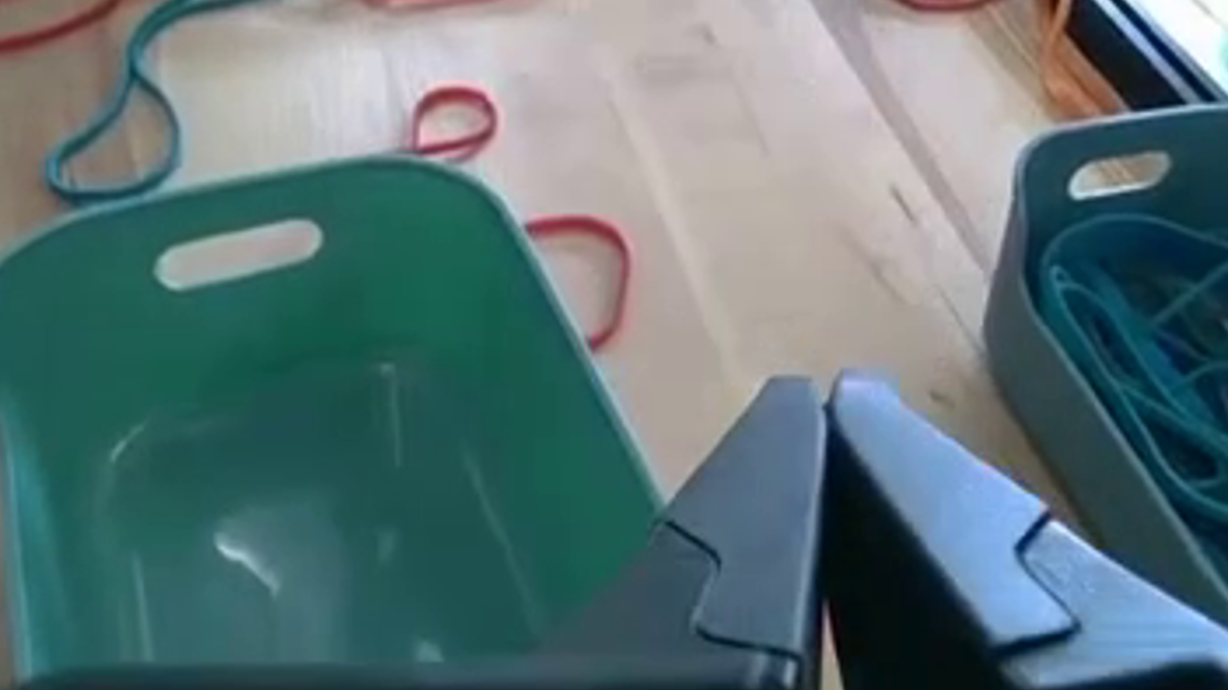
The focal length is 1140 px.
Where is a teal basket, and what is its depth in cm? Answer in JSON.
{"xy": [327, 478], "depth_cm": 25.2}
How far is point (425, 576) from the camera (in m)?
0.240
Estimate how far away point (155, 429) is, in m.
0.248
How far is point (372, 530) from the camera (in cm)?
24.5
